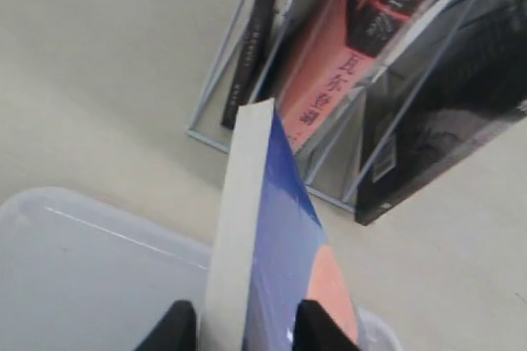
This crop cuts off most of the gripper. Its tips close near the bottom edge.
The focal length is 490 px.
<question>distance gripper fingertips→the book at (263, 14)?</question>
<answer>Roughly 227 millimetres</answer>
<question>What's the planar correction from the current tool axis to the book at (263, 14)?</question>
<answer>Right 10 millimetres and up 76 millimetres</answer>
